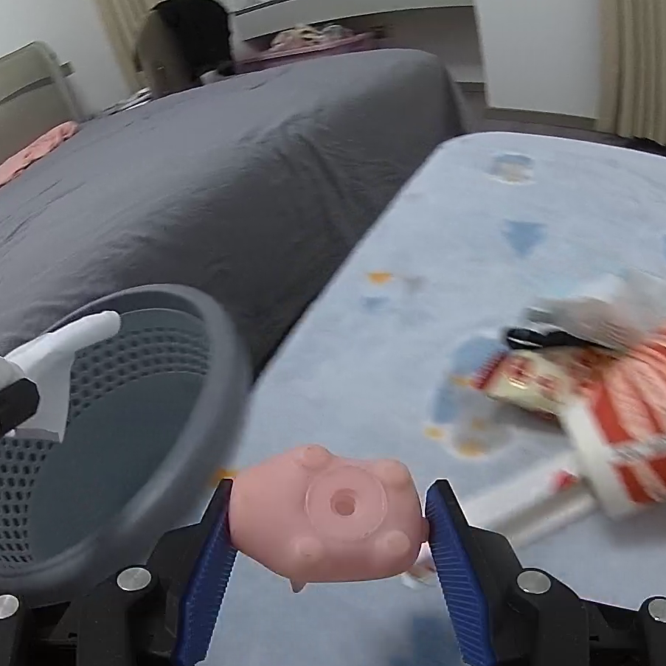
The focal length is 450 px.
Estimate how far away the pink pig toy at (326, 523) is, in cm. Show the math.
Real size: about 3.2 cm
Endpoints: (316, 445), (335, 582)
Apparent size = sqrt((335 - 316)^2 + (582 - 445)^2) = 138 px
Depth = focal length * real size / apparent size = 450 * 3.2 / 138 = 10.4 cm
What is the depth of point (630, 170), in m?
0.37
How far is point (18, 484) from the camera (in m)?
0.33
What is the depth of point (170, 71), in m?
1.61
